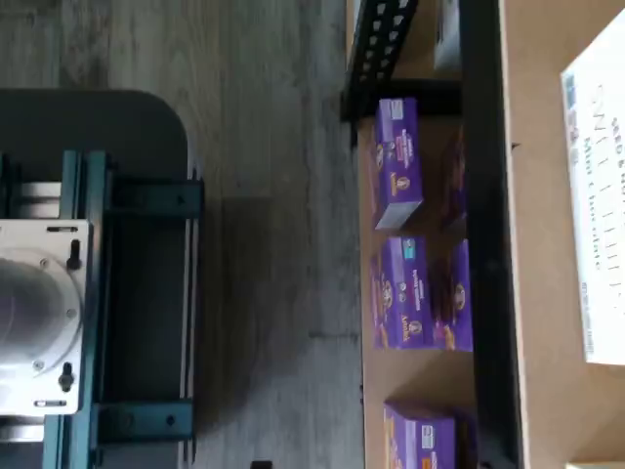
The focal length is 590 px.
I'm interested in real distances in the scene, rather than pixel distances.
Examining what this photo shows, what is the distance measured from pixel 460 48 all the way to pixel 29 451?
587 millimetres

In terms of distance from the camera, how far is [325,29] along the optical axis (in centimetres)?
108.8

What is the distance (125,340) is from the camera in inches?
26.03

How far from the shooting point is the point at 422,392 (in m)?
0.91

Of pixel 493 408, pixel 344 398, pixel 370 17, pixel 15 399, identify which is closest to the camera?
pixel 493 408

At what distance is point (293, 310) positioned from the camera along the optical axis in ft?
3.28

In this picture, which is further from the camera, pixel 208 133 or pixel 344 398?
pixel 208 133

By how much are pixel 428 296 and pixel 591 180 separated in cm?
47.6

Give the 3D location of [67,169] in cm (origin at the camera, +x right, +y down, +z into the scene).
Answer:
(-26.3, -7.9, 61.7)

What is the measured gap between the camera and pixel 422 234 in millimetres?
954

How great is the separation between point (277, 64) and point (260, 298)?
1.396ft

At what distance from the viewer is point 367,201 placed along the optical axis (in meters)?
0.96

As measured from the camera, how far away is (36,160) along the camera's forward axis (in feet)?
2.25

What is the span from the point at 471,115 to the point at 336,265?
0.68 m

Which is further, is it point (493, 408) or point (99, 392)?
point (99, 392)

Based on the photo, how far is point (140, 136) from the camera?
69.6cm

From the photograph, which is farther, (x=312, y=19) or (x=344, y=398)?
(x=312, y=19)

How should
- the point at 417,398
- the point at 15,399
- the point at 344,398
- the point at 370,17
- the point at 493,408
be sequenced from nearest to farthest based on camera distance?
the point at 493,408 → the point at 15,399 → the point at 370,17 → the point at 417,398 → the point at 344,398

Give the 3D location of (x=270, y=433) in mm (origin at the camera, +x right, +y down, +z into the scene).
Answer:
(-81, 307, 965)

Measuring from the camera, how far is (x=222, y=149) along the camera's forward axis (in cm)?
104.3

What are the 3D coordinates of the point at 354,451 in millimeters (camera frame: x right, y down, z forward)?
(56, 337, 965)

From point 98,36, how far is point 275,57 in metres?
0.32

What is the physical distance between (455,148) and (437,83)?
0.12 metres
